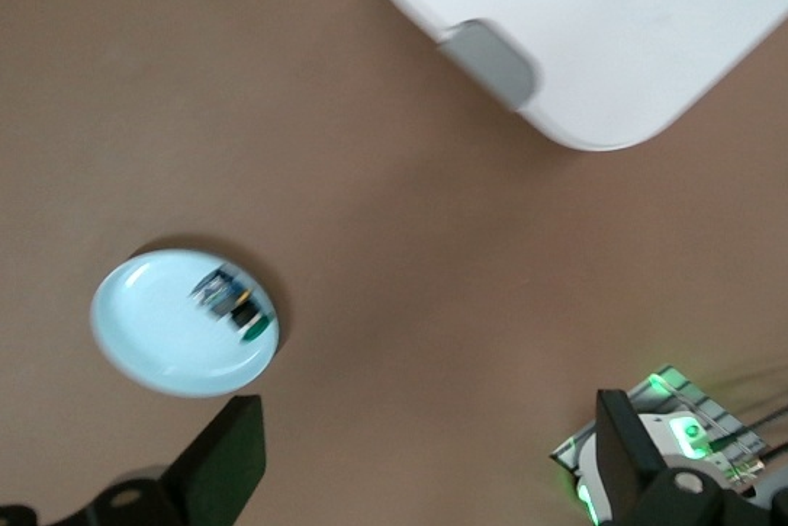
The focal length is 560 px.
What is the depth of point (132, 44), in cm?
48.5
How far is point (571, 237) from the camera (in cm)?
58.8
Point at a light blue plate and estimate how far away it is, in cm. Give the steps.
Position in the image: (153, 332)
Edge pixels: (92, 323), (277, 323)
Size in pixels = 277 − 92 = 185 px
Physical size ≈ 18.9 cm
Distance from the camera = focal length × physical size ÷ size in pixels = 560 × 18.9 ÷ 185 = 57.2 cm
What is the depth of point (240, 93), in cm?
50.8
